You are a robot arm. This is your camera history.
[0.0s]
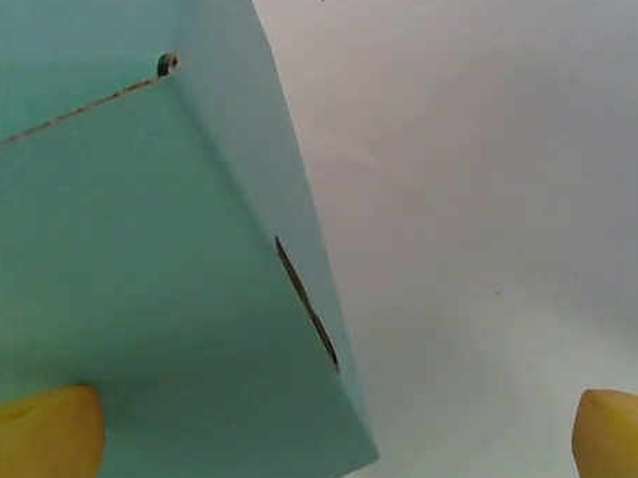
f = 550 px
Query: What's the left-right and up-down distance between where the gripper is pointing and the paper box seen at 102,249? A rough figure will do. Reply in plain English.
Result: 35 mm left and 33 mm up to line up with the paper box seen at 102,249.
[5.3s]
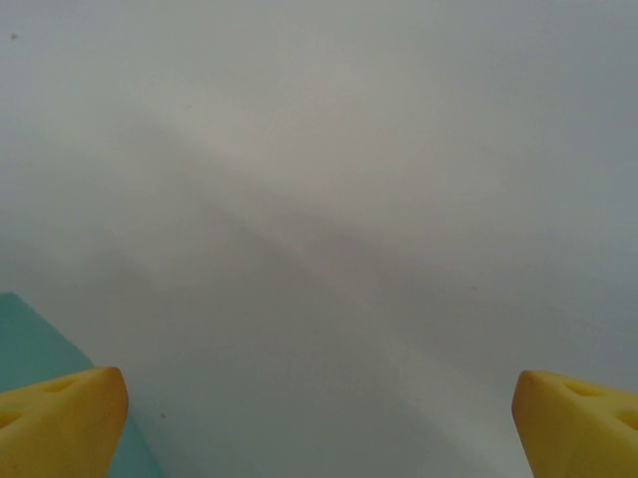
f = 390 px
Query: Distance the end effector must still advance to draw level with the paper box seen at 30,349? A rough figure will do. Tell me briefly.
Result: Something like 91 mm.
